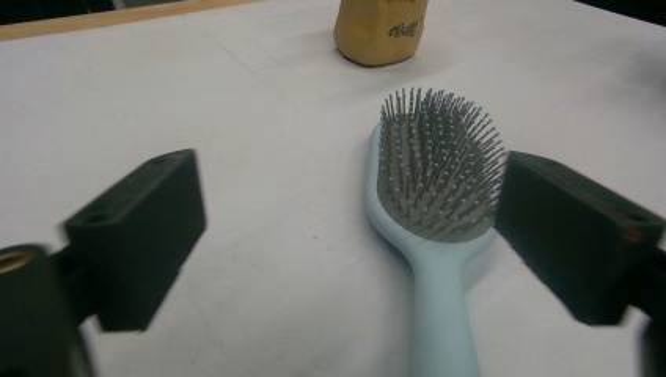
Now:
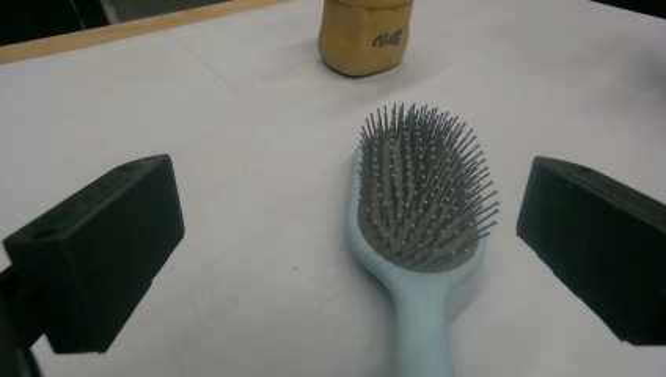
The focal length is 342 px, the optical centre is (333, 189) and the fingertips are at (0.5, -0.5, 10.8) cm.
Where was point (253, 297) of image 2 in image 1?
[274, 262]
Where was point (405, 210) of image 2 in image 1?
[425, 181]
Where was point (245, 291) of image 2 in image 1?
[266, 256]
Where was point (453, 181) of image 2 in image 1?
[472, 156]
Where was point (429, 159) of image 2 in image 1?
[448, 135]
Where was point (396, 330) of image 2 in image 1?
[414, 296]
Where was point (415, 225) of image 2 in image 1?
[435, 195]
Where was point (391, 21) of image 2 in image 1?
[408, 12]
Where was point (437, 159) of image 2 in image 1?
[456, 136]
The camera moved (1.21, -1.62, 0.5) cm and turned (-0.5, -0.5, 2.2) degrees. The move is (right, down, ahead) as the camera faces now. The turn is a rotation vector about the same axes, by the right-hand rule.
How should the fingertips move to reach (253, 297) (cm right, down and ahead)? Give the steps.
Same point in image 1: (274, 262)
Lens distortion: small
With the camera's turn undone = (274, 262) rotated by (0.5, 0.5, -2.2) degrees = (280, 261)
Disparity in y = 261 - 297 = -36 px
Pixels from centre = 261 - 189 = 72 px
Depth = (focal length * move down - pixels from centre * move ahead) / disparity = (342 * (-1.62) - 72 * 0.5) / (-36) = (-554.04 - 36) / (-36) = -590.04 / (-36) = 16.4 cm
Right of the camera = (x - centre x) * depth / focal length = (253 - 333) * 16.4 / 342 = -3.8 cm
Down from the camera = (y - centre y) * depth / focal length = (297 - 189) * 16.4 / 342 = 5.2 cm
Offset = (right, down, depth) - fingertips = (-3.8, 5.2, 16.4) - (0.5, -0.5, 10.8) = (-4.3, 5.7, 5.6) cm
Is that point where the fingertips would close? no
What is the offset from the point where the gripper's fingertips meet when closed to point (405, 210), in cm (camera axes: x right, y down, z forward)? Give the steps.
Same point in image 1: (425, 181)
Lens distortion: small
With the camera's turn undone = (425, 181) rotated by (0.5, 0.5, -2.2) degrees = (428, 174)
Disparity in y = 174 - 210 = -36 px
Pixels from centre = 174 - 189 = -15 px
Depth = (focal length * move down - pixels from centre * move ahead) / disparity = (342 * (-1.62) - (-15) * 0.5) / (-36) = (-554.04 - (-7.5)) / (-36) = -546.54 / (-36) = 15.2 cm
Right of the camera = (x - centre x) * depth / focal length = (405 - 333) * 15.2 / 342 = 3.2 cm
Down from the camera = (y - centre y) * depth / focal length = (210 - 189) * 15.2 / 342 = 0.9 cm
Offset = (right, down, depth) - fingertips = (3.2, 0.9, 15.2) - (0.5, -0.5, 10.8) = (2.7, 1.4, 4.4) cm
Is that point where the fingertips would close? no
